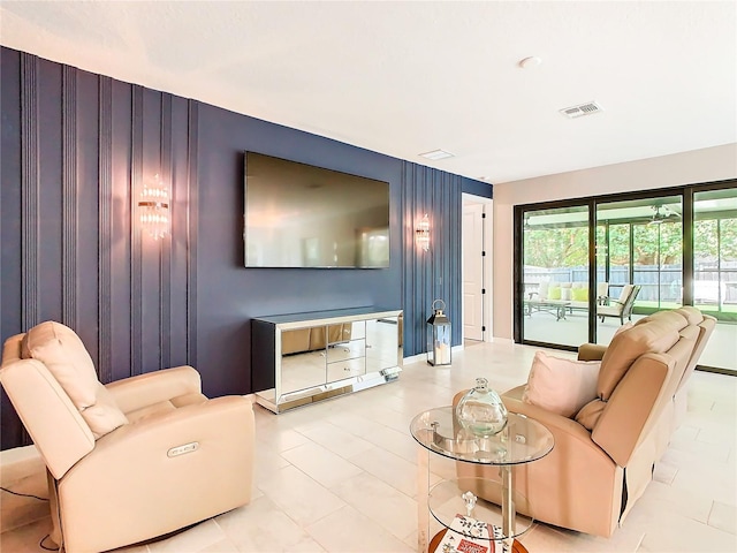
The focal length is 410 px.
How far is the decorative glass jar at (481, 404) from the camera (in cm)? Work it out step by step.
Edge pixels: (465, 393), (497, 434)
Actual span ≈ 22.9 cm
Span in the image = √((497 − 465)² + (434 − 393)²) = 52 px
Depth = focal length × actual span ÷ span in the image = 410 × 22.9 ÷ 52 = 180.6 cm
